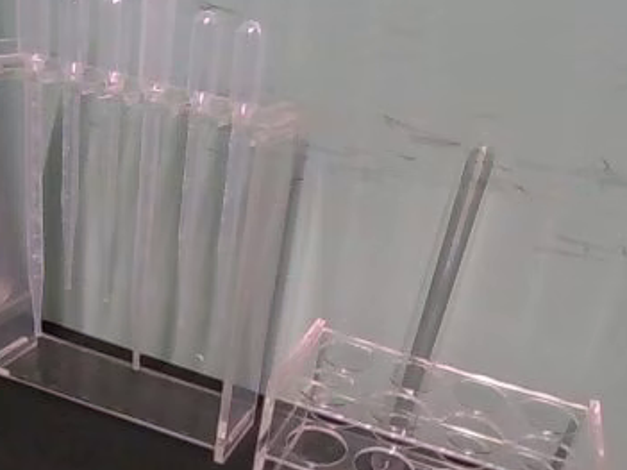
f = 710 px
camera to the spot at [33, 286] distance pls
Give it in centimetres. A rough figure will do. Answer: approx. 41 cm
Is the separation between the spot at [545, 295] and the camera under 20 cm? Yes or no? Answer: no
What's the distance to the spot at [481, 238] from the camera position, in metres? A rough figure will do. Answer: approx. 0.36 m
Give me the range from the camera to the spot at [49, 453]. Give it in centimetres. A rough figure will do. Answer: approx. 35 cm
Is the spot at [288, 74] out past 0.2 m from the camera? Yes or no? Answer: yes
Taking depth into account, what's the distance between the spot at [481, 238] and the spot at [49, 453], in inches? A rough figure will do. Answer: approx. 10 in
